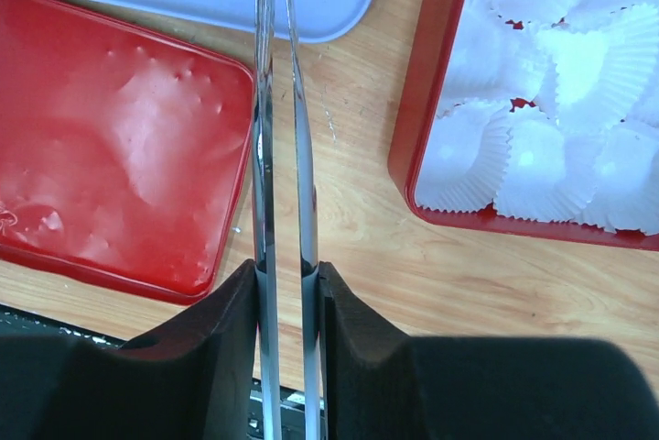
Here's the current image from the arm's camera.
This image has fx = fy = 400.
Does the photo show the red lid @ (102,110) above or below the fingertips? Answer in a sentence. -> In the photo, the red lid @ (102,110) is above the fingertips.
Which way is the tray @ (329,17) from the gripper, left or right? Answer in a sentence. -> To center on the tray @ (329,17), the arm must translate right.
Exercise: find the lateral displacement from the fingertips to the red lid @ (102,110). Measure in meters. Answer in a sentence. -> Taken left-right from the claw, the red lid @ (102,110) is located 0.127 m to the left.
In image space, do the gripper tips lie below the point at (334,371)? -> No.
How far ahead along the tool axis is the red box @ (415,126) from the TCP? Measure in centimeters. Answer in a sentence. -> The axial distance from the jaws to the red box @ (415,126) is 10.0 cm.
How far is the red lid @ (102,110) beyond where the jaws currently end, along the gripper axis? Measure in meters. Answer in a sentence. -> Looking down the gripper's axis, the fingertips are behind the red lid @ (102,110) by 0.137 m.
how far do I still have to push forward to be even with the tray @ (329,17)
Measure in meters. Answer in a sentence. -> The approach depth from the fingertips to the tray @ (329,17) is about 0.159 m.
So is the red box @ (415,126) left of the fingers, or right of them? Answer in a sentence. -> To bring the tool in line with the red box @ (415,126), nudge it right.
